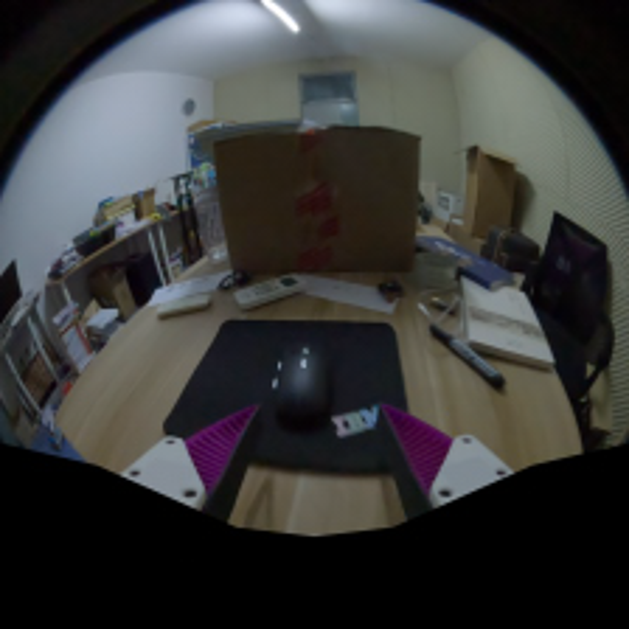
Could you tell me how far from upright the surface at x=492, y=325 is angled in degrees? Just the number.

89

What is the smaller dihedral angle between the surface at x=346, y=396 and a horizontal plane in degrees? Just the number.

0

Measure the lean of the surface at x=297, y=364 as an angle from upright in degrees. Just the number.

83

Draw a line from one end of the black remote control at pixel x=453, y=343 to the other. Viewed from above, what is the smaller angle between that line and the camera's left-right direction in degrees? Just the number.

65

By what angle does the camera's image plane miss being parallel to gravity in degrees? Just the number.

33

